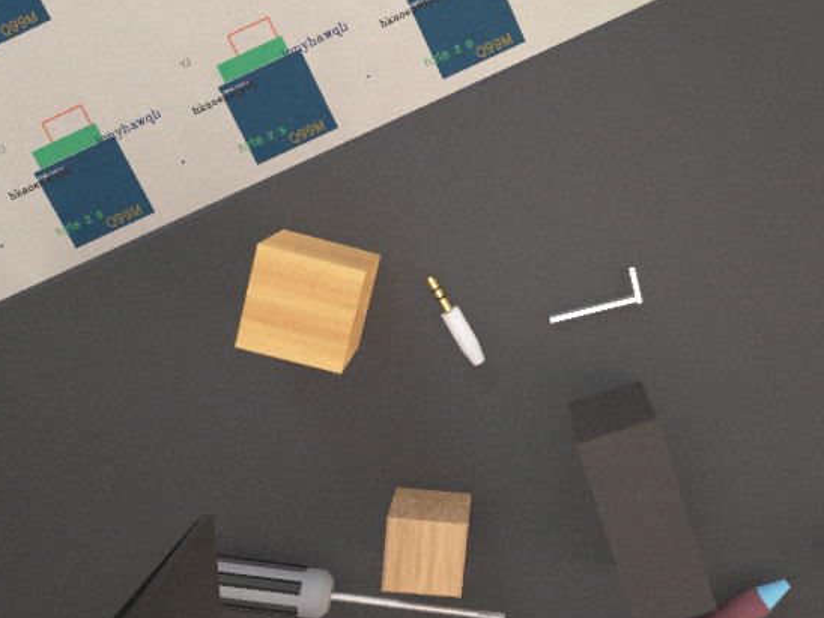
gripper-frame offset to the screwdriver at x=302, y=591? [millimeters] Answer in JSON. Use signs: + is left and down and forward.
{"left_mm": 81, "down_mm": 122, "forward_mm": 212}

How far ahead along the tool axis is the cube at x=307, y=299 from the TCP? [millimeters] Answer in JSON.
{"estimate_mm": 194}

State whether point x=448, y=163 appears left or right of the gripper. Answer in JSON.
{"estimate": "left"}

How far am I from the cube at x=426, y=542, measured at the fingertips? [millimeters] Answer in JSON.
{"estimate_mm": 226}

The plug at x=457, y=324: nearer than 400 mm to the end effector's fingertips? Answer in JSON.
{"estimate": true}

